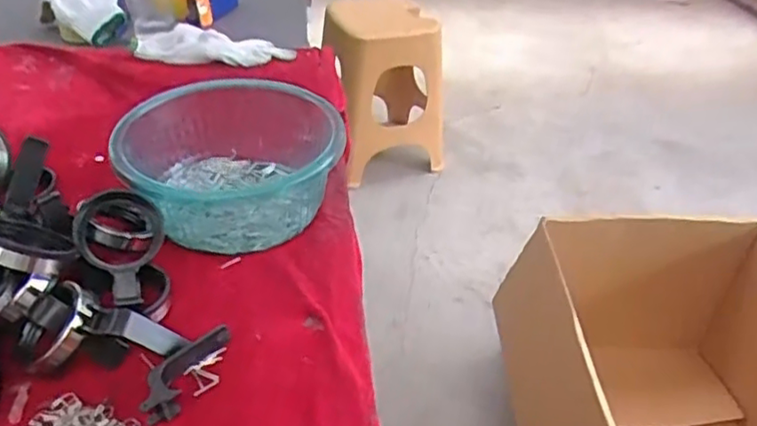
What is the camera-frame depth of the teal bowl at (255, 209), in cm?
66.6
